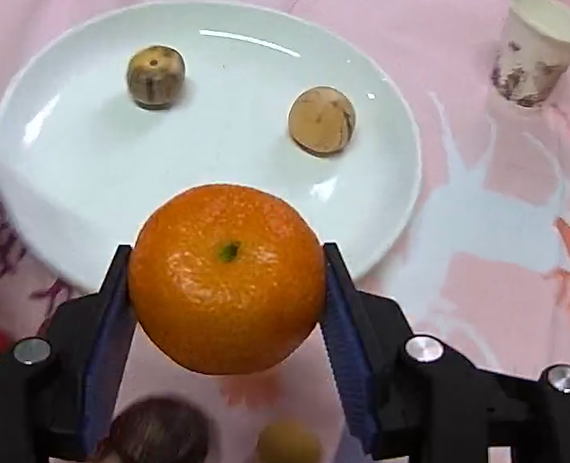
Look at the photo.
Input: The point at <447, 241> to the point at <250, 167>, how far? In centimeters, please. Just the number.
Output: 12.6
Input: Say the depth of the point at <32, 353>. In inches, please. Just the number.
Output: 2.8
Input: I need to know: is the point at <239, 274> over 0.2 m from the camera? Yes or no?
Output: No.
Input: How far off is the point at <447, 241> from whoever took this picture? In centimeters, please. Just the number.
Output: 28.0
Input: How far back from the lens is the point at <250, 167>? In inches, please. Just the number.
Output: 11.3
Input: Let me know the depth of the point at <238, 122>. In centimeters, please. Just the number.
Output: 30.6
